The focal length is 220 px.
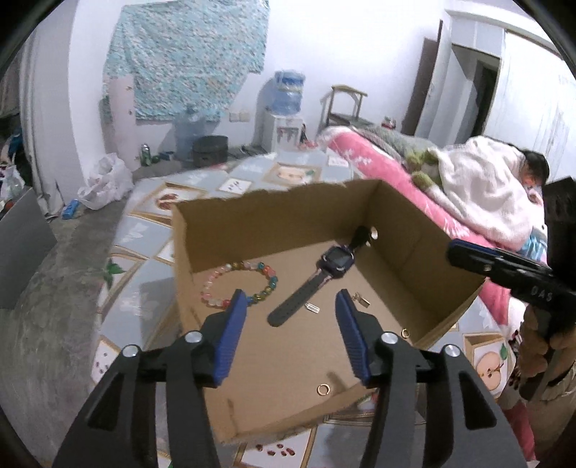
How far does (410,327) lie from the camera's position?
0.831 feet

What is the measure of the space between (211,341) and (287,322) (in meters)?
0.18

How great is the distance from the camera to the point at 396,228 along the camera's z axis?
1.016ft

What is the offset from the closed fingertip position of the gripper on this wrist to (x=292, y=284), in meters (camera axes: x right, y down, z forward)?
(0.005, 0.020, 0.158)

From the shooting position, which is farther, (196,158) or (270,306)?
(196,158)

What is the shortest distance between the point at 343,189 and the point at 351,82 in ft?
6.88

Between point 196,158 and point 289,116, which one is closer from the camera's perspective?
point 196,158

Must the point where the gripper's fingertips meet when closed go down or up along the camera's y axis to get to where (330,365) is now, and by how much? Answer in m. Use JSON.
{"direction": "down", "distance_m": 0.099}

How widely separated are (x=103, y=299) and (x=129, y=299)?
0.162 ft

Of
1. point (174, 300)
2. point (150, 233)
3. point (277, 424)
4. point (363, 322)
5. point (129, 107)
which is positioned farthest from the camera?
point (129, 107)

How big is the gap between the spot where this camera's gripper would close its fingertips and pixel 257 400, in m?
0.13

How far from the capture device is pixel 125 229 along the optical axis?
322mm

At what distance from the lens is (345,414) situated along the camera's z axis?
173mm

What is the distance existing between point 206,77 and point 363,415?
2013mm

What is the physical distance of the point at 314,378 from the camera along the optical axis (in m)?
0.20

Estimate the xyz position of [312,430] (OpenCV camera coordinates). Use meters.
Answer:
(0.024, 0.186, 0.160)

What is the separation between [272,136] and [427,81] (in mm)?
1857

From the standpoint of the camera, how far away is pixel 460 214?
0.42 metres

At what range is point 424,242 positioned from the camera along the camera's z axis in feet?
0.87

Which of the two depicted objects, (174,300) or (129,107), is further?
(129,107)

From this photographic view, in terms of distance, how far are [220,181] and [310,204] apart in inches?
10.69

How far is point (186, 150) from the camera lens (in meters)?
1.52

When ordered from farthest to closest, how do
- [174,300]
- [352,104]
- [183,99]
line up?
[352,104] → [183,99] → [174,300]

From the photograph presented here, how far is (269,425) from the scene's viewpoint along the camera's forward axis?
15.7 centimetres

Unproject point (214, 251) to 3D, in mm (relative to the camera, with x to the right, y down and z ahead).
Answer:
(-93, 11, 270)

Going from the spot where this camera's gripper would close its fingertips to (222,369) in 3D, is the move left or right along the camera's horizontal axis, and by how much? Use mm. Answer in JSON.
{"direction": "left", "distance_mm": 23}

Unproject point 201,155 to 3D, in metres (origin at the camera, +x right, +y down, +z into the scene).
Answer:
(-0.615, -0.616, 1.394)
